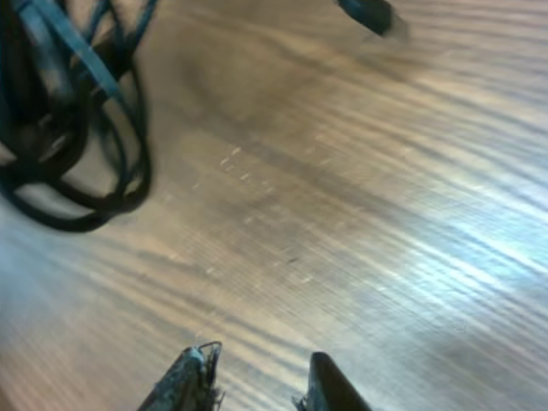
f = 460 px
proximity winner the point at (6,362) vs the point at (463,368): the point at (463,368)
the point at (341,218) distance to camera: 26.0 cm
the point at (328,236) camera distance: 26.1 cm
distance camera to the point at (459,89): 24.2 cm
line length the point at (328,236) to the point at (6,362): 30.1 cm
